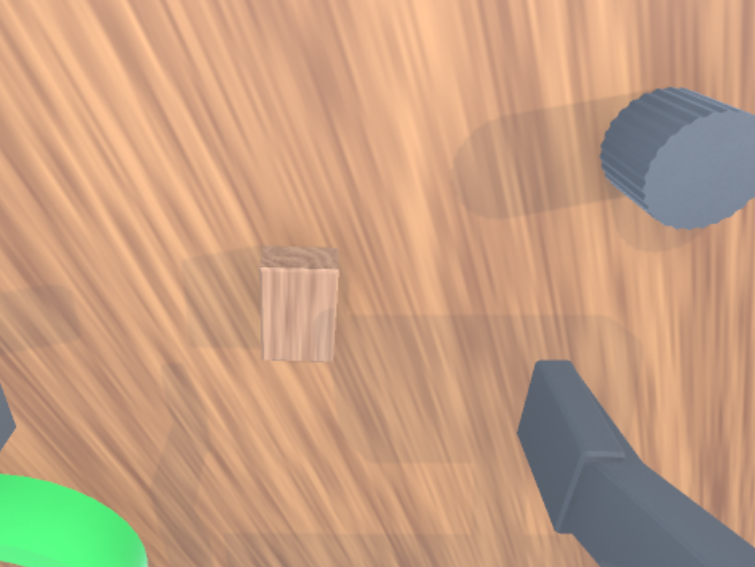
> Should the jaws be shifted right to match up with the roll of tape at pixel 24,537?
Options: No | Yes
No
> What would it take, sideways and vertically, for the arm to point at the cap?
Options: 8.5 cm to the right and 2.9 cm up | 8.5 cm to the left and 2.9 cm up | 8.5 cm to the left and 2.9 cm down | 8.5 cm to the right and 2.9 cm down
8.5 cm to the right and 2.9 cm up
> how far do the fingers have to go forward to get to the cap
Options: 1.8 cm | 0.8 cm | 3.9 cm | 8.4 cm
3.9 cm
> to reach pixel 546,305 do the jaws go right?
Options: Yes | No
Yes
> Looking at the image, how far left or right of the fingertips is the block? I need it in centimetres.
0.3 cm to the right
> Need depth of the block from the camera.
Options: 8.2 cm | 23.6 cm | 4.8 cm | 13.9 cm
13.9 cm
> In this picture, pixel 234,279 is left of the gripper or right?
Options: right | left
left
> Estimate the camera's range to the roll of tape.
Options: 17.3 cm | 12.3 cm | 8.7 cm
17.3 cm
